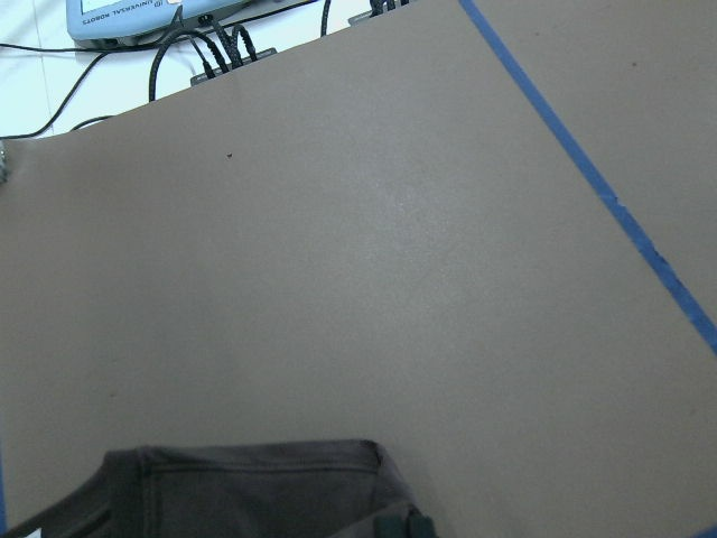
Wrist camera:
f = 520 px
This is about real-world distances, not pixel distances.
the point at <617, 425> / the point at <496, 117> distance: 21.3 cm
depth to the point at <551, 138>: 35.0 cm
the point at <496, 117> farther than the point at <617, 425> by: 9.2 cm
